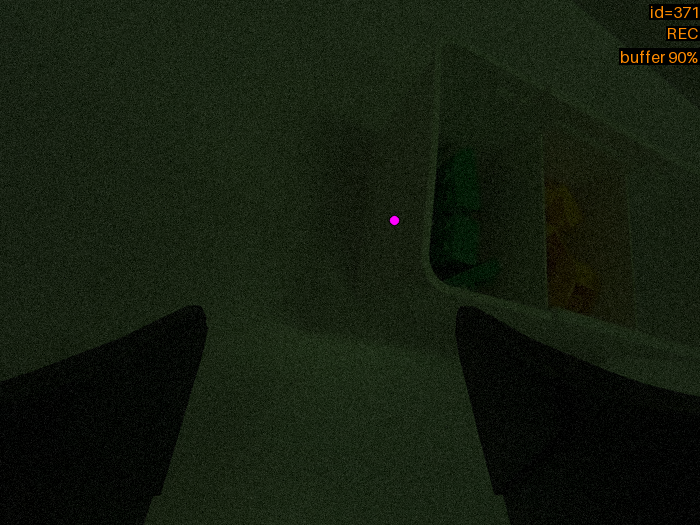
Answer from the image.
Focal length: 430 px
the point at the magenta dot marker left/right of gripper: right
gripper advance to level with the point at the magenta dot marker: 79 mm
